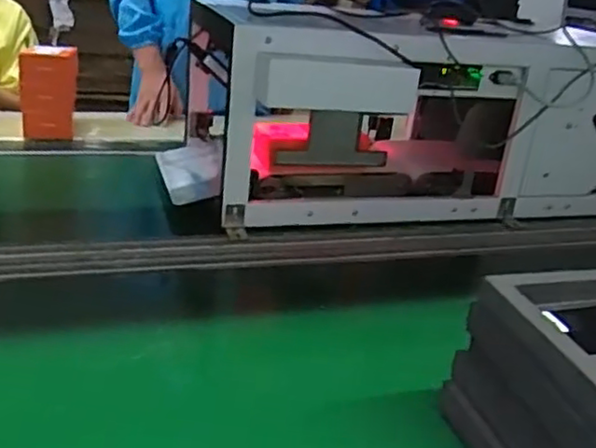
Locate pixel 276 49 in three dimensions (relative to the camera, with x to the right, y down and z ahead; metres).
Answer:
(-0.031, -0.249, 0.927)

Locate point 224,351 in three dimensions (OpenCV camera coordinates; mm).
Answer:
(-134, 231, 1181)

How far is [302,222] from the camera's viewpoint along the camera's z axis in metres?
1.061

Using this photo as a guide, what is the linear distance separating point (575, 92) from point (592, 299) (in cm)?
58.6

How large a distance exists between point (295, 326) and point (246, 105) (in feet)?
1.233

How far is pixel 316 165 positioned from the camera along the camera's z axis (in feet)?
3.698

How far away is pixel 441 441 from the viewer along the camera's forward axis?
28.90 inches

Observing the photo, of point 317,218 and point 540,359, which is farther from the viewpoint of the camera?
point 317,218

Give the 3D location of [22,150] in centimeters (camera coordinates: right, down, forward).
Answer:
(-58.7, -15.7, 137.9)

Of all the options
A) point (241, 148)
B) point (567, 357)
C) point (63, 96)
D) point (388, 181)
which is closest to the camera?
point (567, 357)

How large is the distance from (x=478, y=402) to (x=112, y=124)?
4.107 ft

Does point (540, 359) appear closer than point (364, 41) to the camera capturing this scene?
Yes

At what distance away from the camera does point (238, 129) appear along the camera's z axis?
0.975 meters

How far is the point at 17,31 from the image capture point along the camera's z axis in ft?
5.653

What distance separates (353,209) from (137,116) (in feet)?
2.429

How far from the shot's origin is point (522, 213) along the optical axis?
125.5cm

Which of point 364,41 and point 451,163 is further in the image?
point 451,163

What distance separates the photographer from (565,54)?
3.599 feet

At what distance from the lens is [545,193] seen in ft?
4.160

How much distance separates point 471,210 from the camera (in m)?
1.207

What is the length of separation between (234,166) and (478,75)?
1.541 ft

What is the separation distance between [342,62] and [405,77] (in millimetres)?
98

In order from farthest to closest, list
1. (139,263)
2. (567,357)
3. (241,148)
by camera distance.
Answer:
(241,148) > (139,263) > (567,357)
